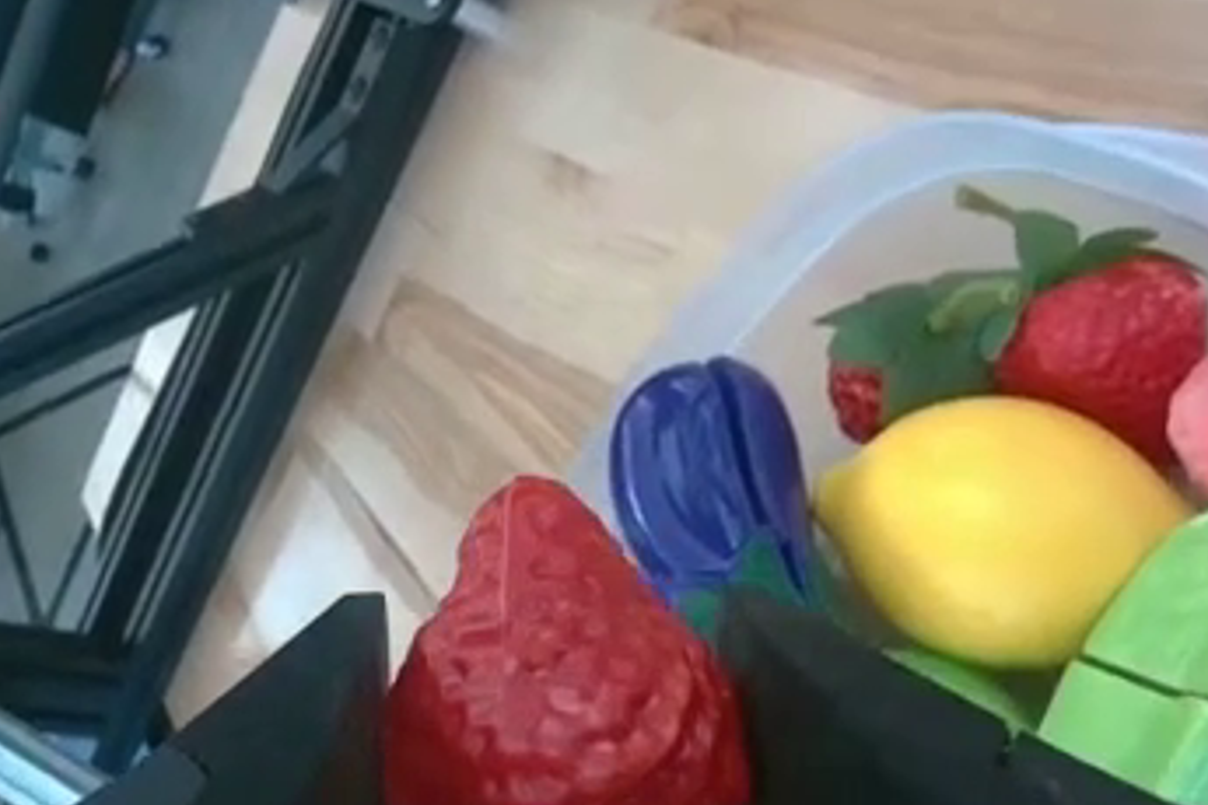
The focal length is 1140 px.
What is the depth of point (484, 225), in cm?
37.2
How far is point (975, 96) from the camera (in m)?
0.24
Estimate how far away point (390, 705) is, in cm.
9.8
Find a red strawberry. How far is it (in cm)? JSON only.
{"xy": [561, 733], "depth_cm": 9.2}
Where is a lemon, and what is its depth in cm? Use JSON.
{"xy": [996, 512], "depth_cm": 16.9}
